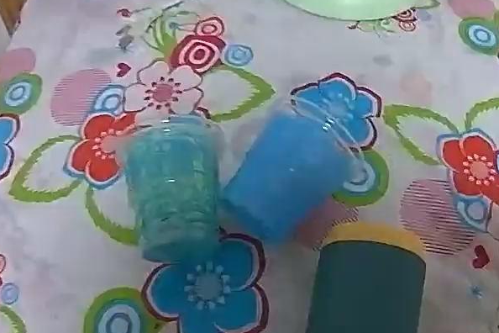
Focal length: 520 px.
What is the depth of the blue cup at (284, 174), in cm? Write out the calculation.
Actual span ≈ 5.9 cm
Edge pixels: (253, 141), (315, 207)
Span in pixels = √((315 - 253)² + (207 - 141)²) = 91 px
Distance from the camera = focal length × actual span / span in pixels = 520 × 5.9 / 91 = 33.7 cm
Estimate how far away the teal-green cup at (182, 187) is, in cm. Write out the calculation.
Actual span ≈ 6.0 cm
Edge pixels: (128, 196), (219, 182)
Span in pixels = √((219 - 128)² + (196 - 182)²) = 92 px
Distance from the camera = focal length × actual span / span in pixels = 520 × 6.0 / 92 = 33.9 cm
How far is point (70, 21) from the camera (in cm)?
46.4
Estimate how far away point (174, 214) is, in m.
0.31
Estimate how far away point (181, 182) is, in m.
0.31
